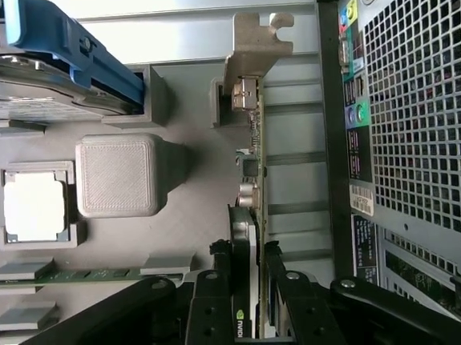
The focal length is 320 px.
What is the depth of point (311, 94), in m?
0.253
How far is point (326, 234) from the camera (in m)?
0.254
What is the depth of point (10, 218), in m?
0.231
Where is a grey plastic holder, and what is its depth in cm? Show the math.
Location: (127, 172)
Endpoints: (130, 133), (132, 216)
Apparent span = √((132 - 130)² + (216 - 133)²) = 83 px
Real span ≈ 2.8 cm
Depth = focal length · real span / apparent span = 320 · 2.8 / 83 = 10.8 cm
